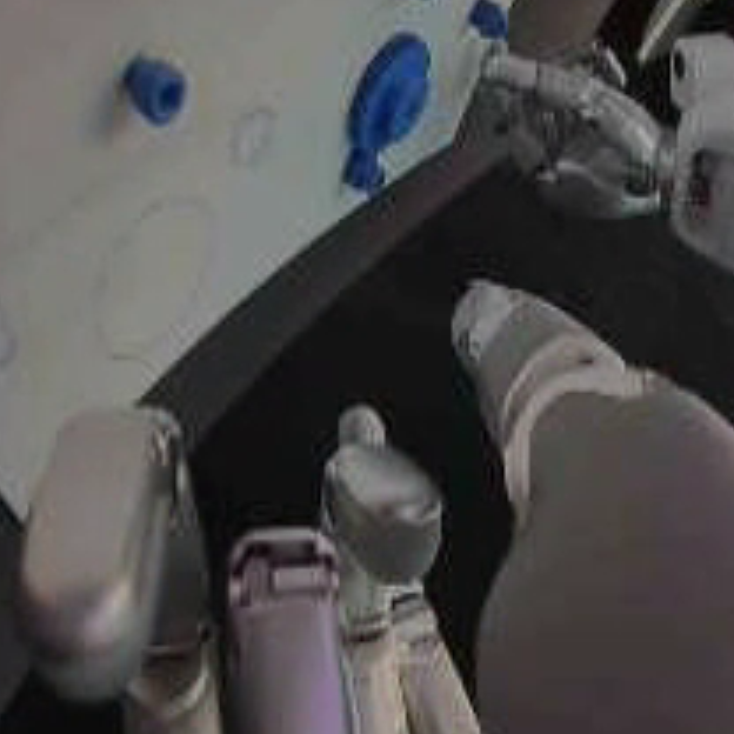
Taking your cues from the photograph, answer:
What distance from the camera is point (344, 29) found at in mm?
216

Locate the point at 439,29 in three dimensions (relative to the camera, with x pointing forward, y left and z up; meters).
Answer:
(0.287, -0.037, 0.175)

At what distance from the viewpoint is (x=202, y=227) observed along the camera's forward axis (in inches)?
8.53

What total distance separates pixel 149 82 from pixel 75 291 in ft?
0.228

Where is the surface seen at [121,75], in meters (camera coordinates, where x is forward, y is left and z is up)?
(0.130, 0.074, 0.070)

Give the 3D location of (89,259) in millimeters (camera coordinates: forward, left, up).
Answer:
(161, 99, 34)

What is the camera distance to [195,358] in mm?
293

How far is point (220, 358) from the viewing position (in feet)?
1.056

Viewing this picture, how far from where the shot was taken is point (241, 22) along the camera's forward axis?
0.162m

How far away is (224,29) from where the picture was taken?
0.157 metres

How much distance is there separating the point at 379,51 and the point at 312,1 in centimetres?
7.3

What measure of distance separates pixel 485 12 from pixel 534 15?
15.8 cm

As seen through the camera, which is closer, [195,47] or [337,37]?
[195,47]

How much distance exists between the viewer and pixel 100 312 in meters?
0.180

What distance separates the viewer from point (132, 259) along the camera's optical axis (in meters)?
0.183

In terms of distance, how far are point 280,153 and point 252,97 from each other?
44 mm

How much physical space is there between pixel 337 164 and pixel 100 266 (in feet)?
0.529

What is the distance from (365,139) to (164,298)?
0.131 meters

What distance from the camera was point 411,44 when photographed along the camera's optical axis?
0.834ft

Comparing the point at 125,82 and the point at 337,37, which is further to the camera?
the point at 337,37
